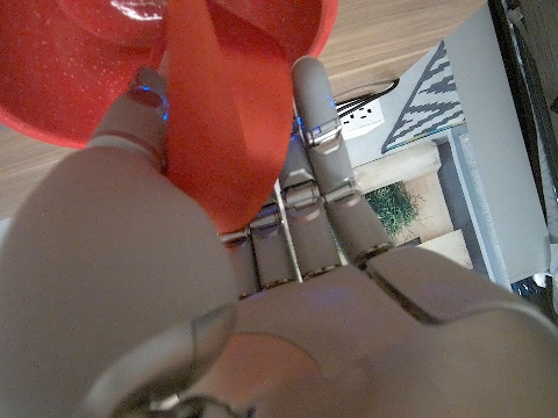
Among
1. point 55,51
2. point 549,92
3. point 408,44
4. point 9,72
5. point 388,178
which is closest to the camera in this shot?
point 9,72

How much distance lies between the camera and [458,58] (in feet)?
4.220

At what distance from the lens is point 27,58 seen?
0.105 meters

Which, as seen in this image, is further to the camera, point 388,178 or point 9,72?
point 388,178

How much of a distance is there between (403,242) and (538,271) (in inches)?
46.59

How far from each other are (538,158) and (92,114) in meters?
1.673

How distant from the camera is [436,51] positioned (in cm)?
57.0

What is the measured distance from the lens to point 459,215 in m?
0.591

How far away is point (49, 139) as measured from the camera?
0.120 m

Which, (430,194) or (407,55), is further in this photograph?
(430,194)

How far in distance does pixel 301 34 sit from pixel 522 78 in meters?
1.557

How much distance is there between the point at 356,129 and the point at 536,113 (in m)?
1.257

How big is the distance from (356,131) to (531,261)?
1333mm

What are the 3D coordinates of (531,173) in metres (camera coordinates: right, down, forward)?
(1.092, -0.140, 1.326)

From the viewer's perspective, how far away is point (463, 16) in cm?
31.7

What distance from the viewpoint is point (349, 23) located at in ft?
0.772

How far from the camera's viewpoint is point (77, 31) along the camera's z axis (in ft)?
0.417

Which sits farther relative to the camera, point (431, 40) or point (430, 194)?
point (430, 194)

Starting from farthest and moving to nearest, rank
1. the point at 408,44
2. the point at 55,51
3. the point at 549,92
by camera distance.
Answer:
the point at 549,92, the point at 408,44, the point at 55,51

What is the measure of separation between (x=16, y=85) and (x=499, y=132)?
162.4 cm

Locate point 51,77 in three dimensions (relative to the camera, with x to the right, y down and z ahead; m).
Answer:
(-0.117, -0.063, 0.120)

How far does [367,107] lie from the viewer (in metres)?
0.449

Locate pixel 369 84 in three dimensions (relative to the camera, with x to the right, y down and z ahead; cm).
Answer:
(12.9, -17.0, 41.5)
